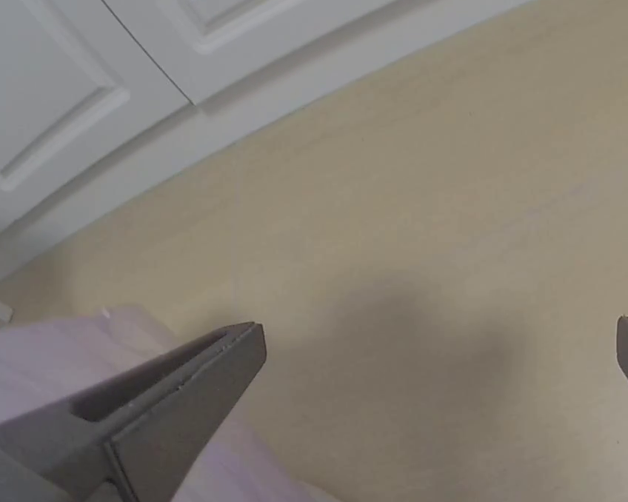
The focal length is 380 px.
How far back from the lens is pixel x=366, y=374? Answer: About 288 millimeters
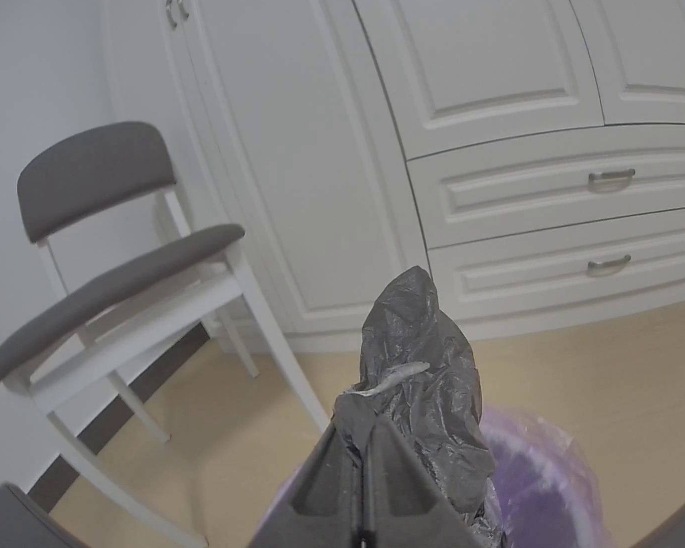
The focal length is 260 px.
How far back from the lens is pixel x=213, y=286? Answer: About 321 millimeters
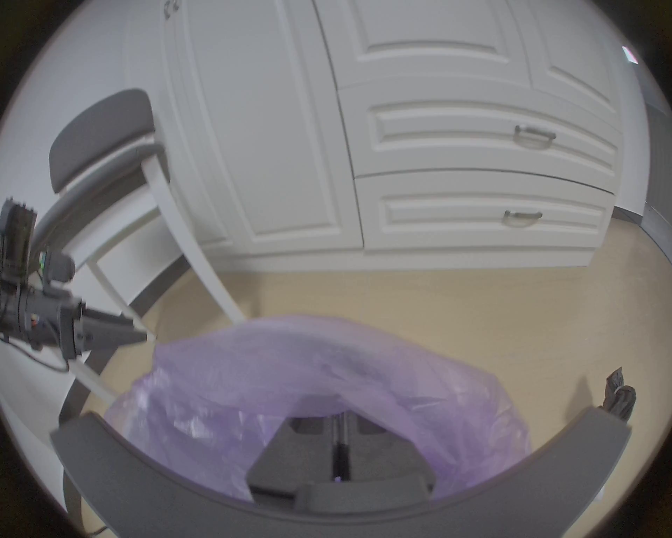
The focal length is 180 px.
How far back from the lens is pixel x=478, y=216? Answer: About 340 millimeters
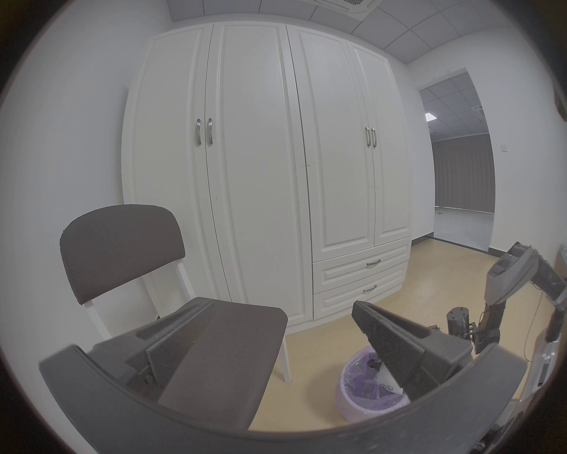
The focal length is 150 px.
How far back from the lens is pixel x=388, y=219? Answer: About 795 millimeters
